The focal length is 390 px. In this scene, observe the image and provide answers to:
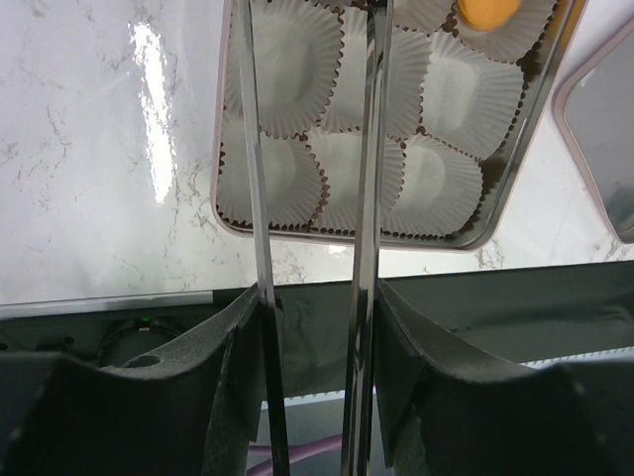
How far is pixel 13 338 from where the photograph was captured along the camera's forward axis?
0.846ft

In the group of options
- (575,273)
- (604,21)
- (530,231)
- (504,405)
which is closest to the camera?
(504,405)

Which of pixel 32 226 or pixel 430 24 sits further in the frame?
pixel 32 226

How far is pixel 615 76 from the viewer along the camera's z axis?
28.5cm

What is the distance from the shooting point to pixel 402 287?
327mm

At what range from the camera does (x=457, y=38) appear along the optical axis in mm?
214

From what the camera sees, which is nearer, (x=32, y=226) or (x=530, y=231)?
(x=32, y=226)

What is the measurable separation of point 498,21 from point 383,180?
116 mm

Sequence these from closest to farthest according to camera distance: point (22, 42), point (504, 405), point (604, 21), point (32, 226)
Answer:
1. point (504, 405)
2. point (22, 42)
3. point (32, 226)
4. point (604, 21)

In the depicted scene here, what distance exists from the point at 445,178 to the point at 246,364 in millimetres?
228

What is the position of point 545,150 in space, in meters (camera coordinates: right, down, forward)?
(0.174, -0.070, 0.301)

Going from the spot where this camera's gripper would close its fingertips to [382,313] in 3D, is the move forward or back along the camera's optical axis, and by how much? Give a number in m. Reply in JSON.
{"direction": "back", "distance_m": 0.040}

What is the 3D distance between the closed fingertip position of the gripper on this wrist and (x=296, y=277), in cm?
15.3

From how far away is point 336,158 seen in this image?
0.257 meters

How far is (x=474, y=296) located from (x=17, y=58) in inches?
14.28

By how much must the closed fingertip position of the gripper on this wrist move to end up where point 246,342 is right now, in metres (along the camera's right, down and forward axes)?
(-0.017, 0.007, -0.054)

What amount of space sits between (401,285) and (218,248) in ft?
0.501

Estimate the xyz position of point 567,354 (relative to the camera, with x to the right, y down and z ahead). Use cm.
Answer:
(26.5, 12.5, 41.7)

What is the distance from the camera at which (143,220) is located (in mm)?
254

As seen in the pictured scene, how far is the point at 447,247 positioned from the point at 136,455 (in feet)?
0.800

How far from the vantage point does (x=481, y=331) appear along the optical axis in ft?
1.217

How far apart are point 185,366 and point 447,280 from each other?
0.973 feet

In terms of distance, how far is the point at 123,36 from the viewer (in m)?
0.208

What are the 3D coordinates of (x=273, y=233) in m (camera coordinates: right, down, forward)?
(-0.029, -0.004, 0.231)

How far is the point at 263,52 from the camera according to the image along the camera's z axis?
22.1cm

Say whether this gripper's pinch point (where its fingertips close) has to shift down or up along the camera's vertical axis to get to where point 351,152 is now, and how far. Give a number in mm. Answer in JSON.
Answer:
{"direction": "up", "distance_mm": 76}

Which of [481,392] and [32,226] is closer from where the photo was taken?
[481,392]
